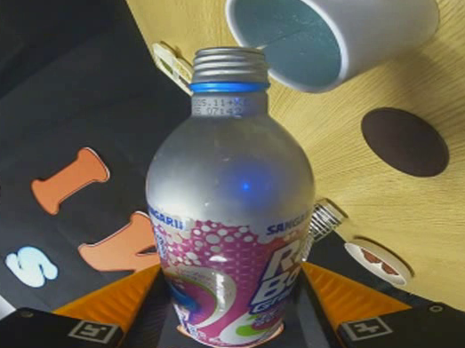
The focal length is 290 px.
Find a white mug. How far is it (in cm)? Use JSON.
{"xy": [331, 18], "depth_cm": 7.7}
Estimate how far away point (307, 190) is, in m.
0.097
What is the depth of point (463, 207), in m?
0.164
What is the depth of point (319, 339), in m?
0.079
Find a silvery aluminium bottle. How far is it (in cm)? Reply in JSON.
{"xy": [232, 173], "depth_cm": 8.6}
